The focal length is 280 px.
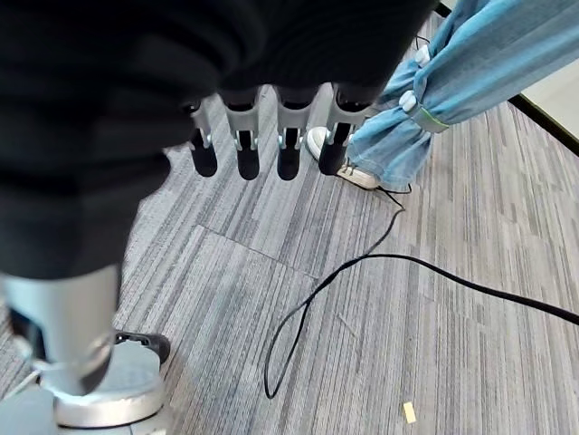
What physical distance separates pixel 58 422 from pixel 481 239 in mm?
1180

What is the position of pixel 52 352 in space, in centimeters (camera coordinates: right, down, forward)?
(-7.9, 4.1, 9.7)

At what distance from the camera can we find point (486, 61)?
1.860ft

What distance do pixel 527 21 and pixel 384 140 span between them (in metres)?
0.361

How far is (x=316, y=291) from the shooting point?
70.5 cm

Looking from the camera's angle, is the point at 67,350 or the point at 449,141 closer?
the point at 67,350

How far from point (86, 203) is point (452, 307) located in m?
0.962

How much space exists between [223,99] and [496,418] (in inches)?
38.84

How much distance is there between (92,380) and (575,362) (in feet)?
4.348

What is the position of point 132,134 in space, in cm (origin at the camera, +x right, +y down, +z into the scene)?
(-3.2, -2.1, 6.1)

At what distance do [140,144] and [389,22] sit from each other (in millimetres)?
64

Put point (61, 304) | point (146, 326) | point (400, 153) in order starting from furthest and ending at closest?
point (400, 153) > point (146, 326) > point (61, 304)

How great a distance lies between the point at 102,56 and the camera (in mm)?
50

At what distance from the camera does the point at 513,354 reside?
2.717ft

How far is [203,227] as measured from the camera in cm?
68.5

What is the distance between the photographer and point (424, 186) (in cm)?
102.9

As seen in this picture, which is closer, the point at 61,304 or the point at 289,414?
the point at 61,304

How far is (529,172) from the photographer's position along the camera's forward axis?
4.309 feet

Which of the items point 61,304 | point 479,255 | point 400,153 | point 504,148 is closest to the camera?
point 61,304

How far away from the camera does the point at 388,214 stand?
2.981 ft

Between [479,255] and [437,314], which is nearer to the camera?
[437,314]

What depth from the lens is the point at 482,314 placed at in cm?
85.5

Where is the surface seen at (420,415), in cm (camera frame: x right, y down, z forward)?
(32.0, 42.4, 66.3)
